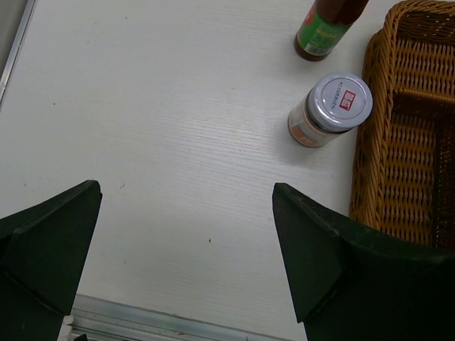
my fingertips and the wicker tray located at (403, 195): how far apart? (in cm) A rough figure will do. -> 35
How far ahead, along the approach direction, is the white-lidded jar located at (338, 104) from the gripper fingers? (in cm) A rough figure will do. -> 16
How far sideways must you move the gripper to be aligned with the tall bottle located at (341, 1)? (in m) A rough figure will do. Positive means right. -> +0.15
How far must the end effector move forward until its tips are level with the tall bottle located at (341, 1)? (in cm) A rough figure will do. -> 24
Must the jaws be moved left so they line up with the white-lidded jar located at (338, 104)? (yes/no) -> no
